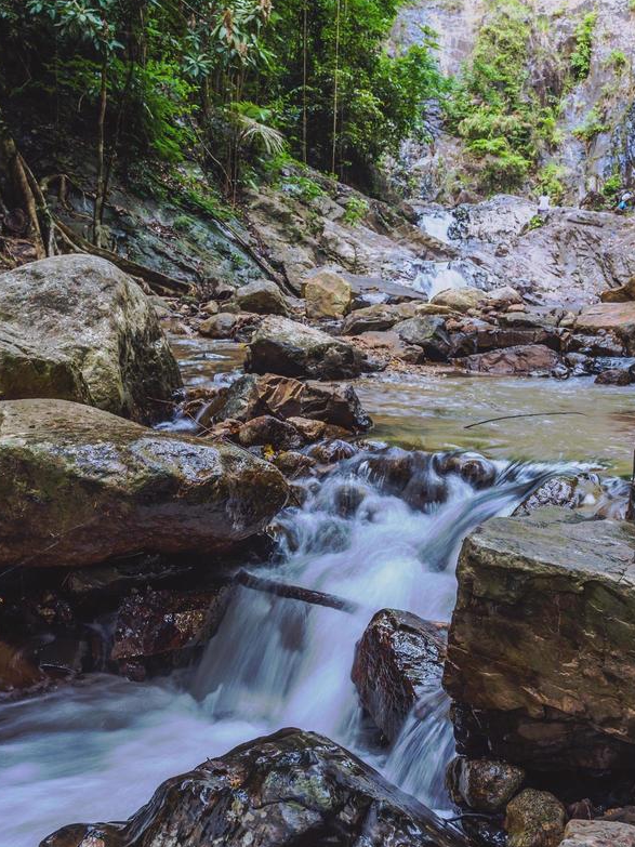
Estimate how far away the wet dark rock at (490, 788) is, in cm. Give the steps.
Endpoints: (445, 782), (524, 782)
Real span ≈ 31.8 cm
Span in pixels = 524 − 445 = 79 px
Focal length ≈ 720 px
Distance from the camera = focal length × real span ÷ span in pixels = 720 × 31.8 ÷ 79 = 289.8 cm
